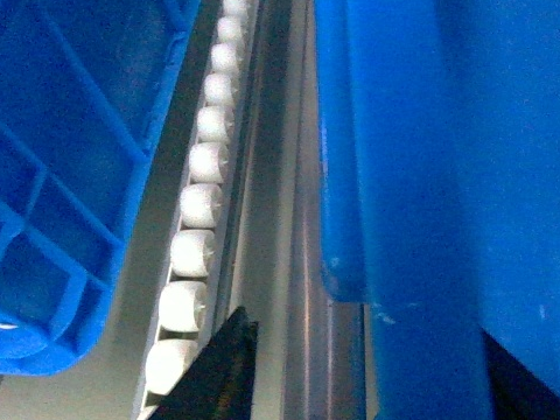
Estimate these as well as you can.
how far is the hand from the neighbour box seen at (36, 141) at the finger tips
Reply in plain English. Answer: The gap from the gripper tips to the neighbour box seen at (36, 141) is around 7.0 in.
